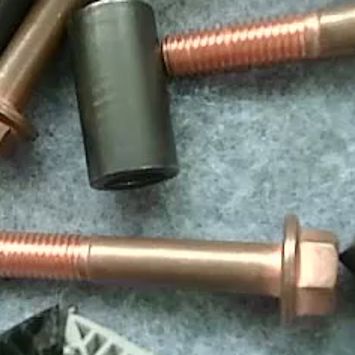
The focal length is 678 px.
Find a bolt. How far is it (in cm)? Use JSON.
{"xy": [148, 261], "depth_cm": 13.2}
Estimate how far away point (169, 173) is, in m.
0.13
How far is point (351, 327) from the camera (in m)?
0.13
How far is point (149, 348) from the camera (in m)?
0.14
